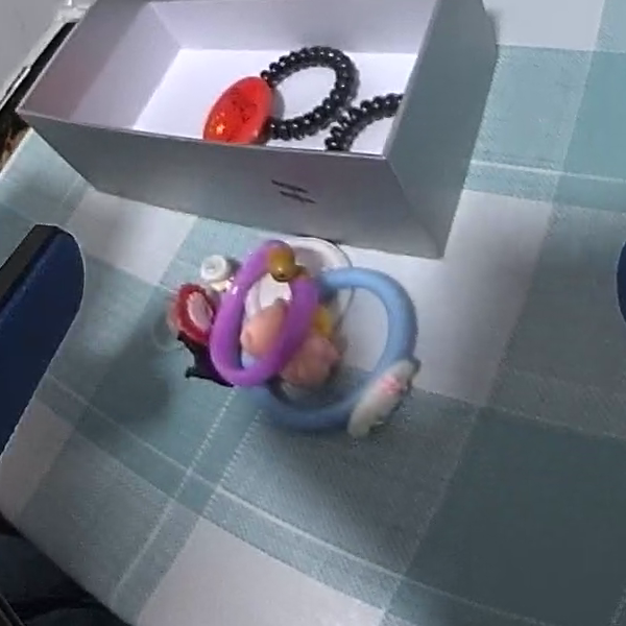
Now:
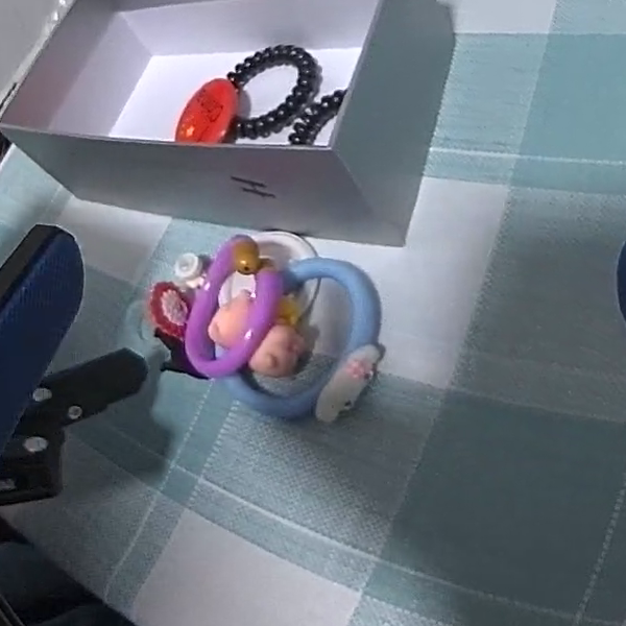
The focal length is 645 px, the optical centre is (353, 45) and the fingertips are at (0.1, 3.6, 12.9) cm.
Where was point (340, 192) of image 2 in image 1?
[380, 201]
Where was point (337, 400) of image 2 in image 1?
[370, 415]
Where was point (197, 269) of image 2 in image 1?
[224, 273]
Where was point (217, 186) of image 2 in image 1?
[249, 187]
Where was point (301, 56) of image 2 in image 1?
[338, 59]
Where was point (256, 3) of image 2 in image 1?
[294, 2]
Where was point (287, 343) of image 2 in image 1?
[320, 354]
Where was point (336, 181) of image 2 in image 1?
[380, 189]
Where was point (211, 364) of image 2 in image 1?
[238, 373]
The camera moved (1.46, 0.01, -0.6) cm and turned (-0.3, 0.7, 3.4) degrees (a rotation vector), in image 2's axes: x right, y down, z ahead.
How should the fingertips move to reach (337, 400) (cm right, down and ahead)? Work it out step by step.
In image 1: (370, 415)
Lens distortion: too large to triangulate
Estimated depth ≈ 17.8 cm
Right of the camera ≈ -0.5 cm
Down from the camera ≈ 11.0 cm
Offset = (right, down, depth) - fingertips = (-0.5, 11.0, 17.8) - (0.1, 3.6, 12.9) = (-0.6, 7.4, 4.9) cm
If I closed now, would that point be between the fingertips? no
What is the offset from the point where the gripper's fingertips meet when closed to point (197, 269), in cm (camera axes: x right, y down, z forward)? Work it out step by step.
In image 1: (224, 273)
Lens distortion: too large to triangulate
Estimated depth ≈ 23.7 cm
Right of the camera ≈ -6.1 cm
Down from the camera ≈ 8.8 cm
Offset = (right, down, depth) - fingertips = (-6.1, 8.8, 23.7) - (0.1, 3.6, 12.9) = (-6.2, 5.2, 10.8) cm
If I closed now, would that point be between the fingertips? no
